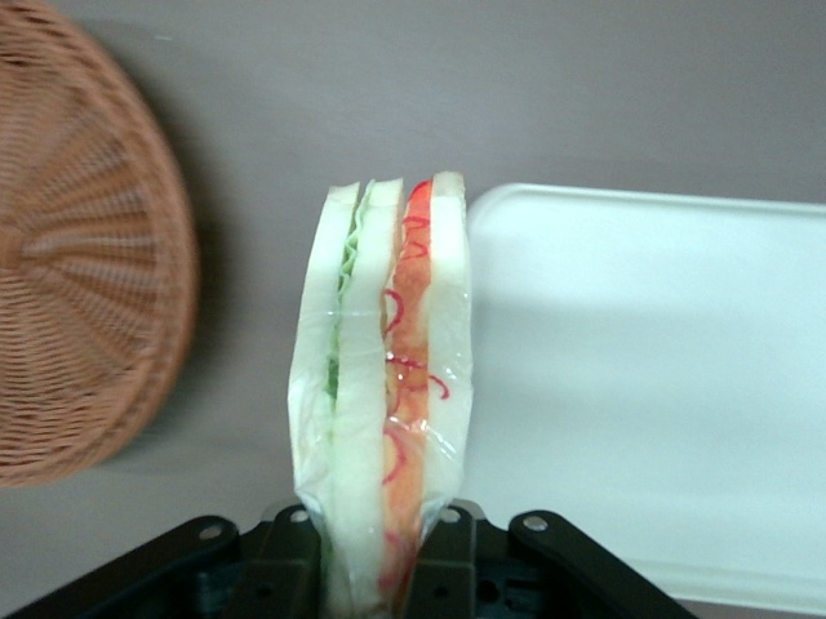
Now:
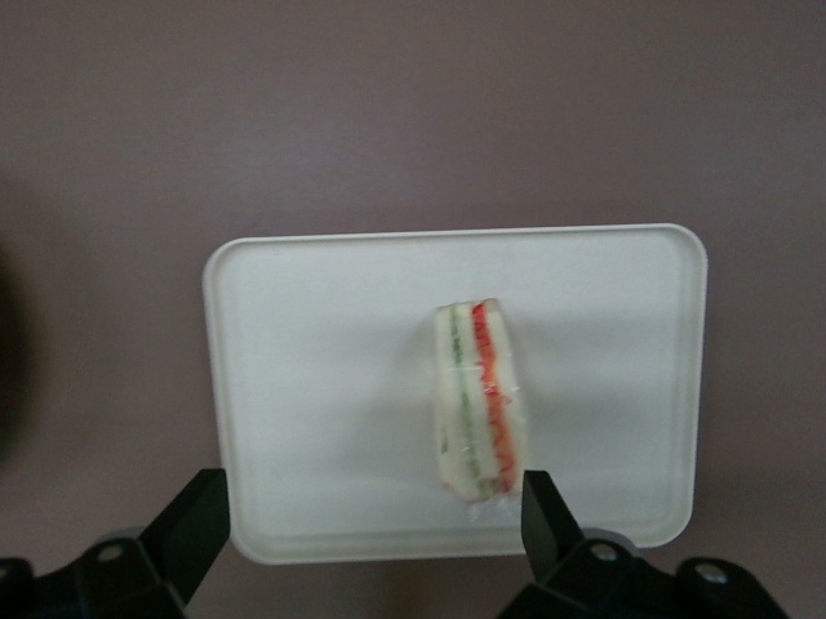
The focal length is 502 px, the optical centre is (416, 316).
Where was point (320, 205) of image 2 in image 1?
[619, 154]
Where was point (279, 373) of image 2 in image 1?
[525, 357]
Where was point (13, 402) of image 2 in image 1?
[202, 352]
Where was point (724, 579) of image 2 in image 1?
on the gripper
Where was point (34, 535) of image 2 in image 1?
[204, 504]
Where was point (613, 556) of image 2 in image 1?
on the gripper
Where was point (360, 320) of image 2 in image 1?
[640, 305]
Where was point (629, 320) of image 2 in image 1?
out of view
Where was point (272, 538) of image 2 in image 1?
hidden
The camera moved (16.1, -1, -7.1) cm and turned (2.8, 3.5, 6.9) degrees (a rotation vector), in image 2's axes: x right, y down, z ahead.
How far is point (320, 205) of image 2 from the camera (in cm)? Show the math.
Match in image 1: (619, 154)
Lens distortion: small
With the camera's turn undone = (619, 154) rotated by (-2.8, -3.5, -6.9) degrees = (563, 163)
Parallax in x = 563 - 320 = 243 px
Pixels from centre = 563 - 416 = 147 px
Depth = (focal length · move right - pixels from centre · move ahead) / parallax = (502 · 16.1 - 147 · (-7.1)) / 243 = (8082.2 - (-1043.7)) / 243 = 9125.9 / 243 = 37.6 cm
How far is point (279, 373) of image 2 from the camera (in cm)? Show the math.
Match in image 1: (525, 357)
Lens distortion: small
With the camera's turn undone = (525, 357) rotated by (-2.8, -3.5, -6.9) degrees = (499, 370)
Parallax in x = 499 - 279 = 220 px
Pixels from centre = 499 - 416 = 83 px
Depth = (focal length · move right - pixels from centre · move ahead) / parallax = (502 · 16.1 - 83 · (-7.1)) / 220 = (8082.2 - (-589.3)) / 220 = 8671.5 / 220 = 39.4 cm
